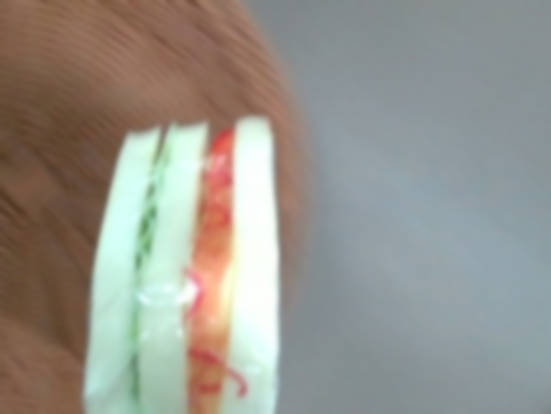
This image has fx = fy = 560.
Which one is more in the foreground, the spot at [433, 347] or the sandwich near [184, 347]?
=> the sandwich near [184, 347]
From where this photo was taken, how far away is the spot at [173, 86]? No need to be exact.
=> about 31 cm
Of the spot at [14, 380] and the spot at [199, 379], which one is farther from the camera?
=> the spot at [14, 380]
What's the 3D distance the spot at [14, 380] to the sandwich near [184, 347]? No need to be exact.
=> about 23 cm
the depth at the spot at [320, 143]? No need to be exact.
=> about 34 cm
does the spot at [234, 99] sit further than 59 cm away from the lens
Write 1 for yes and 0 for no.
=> 0
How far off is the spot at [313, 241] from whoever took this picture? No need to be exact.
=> about 35 cm
